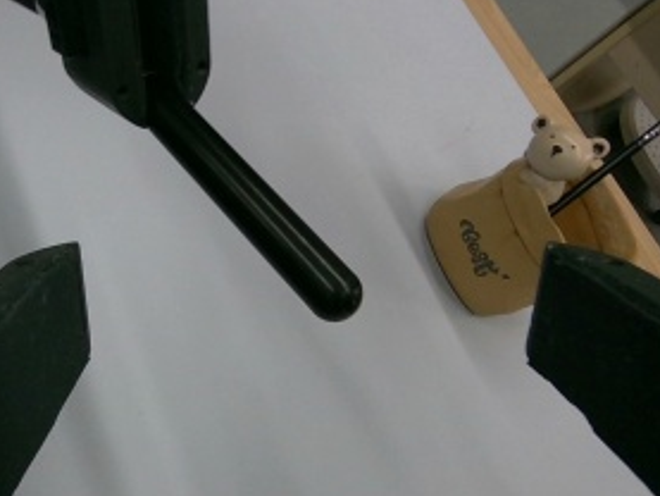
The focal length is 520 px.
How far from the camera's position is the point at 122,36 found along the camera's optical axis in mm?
106

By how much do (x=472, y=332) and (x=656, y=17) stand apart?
1.32 meters

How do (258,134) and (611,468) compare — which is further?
(611,468)

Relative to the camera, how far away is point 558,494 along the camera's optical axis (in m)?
0.30

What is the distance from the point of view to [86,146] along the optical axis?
0.768 ft

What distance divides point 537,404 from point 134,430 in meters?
0.23

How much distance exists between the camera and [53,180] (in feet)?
0.72

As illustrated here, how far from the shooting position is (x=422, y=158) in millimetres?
361

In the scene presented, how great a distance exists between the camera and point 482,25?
20.63 inches

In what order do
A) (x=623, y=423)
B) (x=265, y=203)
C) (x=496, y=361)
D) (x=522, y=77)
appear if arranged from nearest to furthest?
(x=623, y=423), (x=265, y=203), (x=496, y=361), (x=522, y=77)

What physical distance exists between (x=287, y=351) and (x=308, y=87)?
6.90 inches

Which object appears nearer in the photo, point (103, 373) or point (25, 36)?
point (103, 373)

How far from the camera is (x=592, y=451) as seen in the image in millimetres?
325

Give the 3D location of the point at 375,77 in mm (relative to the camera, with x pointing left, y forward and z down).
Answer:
(-31, 373, -121)

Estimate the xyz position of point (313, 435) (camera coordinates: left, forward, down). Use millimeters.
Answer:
(8, 237, 84)

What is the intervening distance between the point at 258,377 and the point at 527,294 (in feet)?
0.50

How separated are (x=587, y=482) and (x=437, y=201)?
7.00 inches

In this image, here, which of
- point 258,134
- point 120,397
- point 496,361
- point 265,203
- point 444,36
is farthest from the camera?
point 444,36

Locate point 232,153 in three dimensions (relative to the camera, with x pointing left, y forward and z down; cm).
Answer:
(2.3, 11.9, -2.2)

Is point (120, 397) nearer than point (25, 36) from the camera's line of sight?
Yes

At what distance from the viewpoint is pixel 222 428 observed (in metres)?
0.22

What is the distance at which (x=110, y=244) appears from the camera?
222 mm

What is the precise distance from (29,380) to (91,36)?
0.07 m
